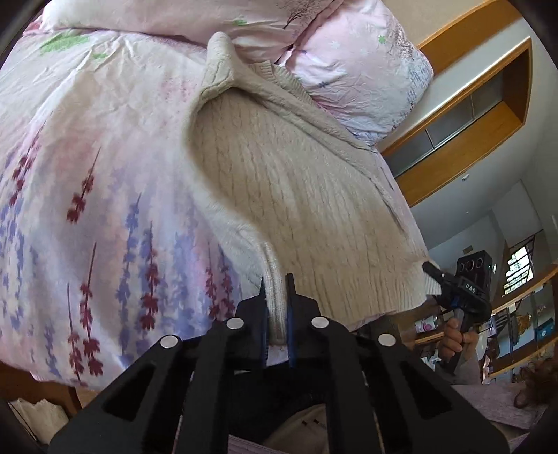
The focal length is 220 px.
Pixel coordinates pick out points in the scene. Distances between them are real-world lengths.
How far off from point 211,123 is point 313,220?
0.138 m

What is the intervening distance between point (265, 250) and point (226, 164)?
0.334 ft

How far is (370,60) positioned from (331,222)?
44.1 centimetres

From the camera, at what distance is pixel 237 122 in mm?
214

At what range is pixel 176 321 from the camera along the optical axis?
98 millimetres

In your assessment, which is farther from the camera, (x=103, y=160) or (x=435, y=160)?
(x=435, y=160)

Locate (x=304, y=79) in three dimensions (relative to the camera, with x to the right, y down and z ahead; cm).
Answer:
(6.3, -34.1, 40.3)

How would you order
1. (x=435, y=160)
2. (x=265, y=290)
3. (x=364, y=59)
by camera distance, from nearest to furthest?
(x=265, y=290), (x=364, y=59), (x=435, y=160)

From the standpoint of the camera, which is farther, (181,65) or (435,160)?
(435,160)

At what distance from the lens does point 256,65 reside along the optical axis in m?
0.340

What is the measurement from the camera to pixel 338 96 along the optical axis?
17.77 inches

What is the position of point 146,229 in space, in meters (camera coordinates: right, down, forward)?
(-0.077, 0.000, 0.111)

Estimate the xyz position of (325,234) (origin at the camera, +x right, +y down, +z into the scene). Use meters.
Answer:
(0.048, 0.005, 0.208)

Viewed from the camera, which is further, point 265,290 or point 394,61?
point 394,61

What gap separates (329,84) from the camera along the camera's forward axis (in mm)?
412

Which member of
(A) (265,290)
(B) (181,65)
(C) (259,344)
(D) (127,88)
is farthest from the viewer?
(B) (181,65)

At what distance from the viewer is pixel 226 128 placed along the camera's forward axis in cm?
19.7

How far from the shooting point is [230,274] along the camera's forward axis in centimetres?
12.9

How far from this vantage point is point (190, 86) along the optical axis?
201mm

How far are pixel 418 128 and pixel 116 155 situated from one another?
1.071 meters

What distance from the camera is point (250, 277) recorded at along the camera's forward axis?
115 millimetres

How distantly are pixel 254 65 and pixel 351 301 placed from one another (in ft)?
1.428

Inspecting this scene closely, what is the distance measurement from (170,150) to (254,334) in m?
0.143
